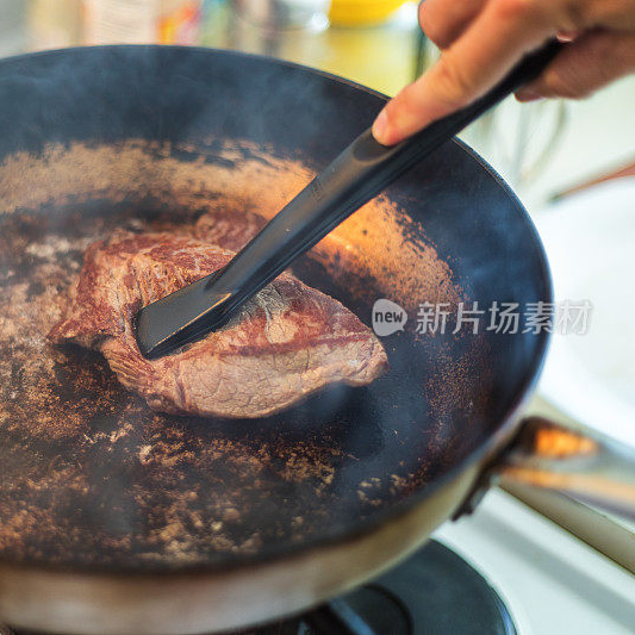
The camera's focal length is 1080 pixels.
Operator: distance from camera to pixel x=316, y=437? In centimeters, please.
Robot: 44.9 cm.
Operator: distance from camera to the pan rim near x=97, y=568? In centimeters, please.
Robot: 32.0 cm.
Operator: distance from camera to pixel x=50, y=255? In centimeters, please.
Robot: 53.8 cm.
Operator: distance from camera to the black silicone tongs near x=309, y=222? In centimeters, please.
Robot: 43.1 cm.
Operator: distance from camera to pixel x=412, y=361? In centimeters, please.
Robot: 48.0 cm.
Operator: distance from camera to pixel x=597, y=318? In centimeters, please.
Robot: 61.4 cm.
